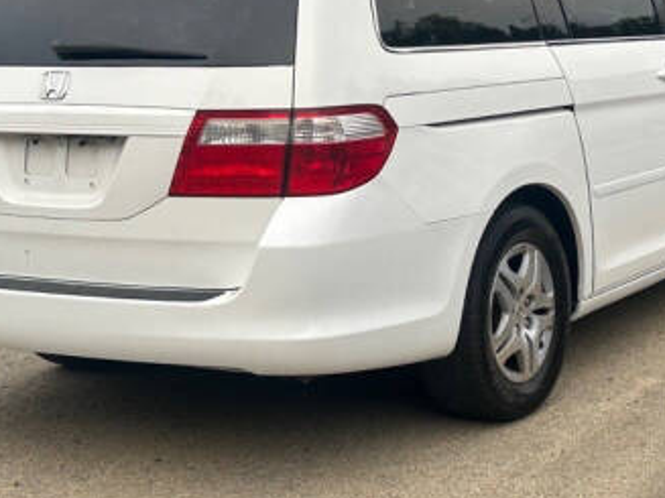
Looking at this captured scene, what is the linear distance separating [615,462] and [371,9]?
1592mm

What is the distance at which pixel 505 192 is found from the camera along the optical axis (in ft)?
17.0

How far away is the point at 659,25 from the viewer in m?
6.37

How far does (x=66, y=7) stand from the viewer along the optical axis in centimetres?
508

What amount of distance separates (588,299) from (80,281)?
191 centimetres

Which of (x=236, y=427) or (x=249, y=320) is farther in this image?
(x=236, y=427)

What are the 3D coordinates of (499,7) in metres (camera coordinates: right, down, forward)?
(0.57, -0.83, 5.47)

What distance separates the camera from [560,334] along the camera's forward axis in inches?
221

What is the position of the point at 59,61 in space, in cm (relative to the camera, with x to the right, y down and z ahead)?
(-84, -58, 498)

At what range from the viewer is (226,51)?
15.5ft

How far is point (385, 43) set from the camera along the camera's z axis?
193 inches

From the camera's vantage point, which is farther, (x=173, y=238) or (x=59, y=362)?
(x=59, y=362)

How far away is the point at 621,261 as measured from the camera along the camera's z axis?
19.7ft

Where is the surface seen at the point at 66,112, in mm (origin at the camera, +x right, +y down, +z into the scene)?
(-801, -411, 4873)

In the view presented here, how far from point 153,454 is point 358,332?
3.07 feet

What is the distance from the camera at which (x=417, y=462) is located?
5.09 meters

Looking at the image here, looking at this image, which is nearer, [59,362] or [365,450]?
[365,450]

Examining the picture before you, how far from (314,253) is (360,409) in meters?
1.21

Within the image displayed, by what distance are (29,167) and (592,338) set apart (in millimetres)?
2629

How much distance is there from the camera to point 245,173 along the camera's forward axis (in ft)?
15.3

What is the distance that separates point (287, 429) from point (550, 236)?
111 cm
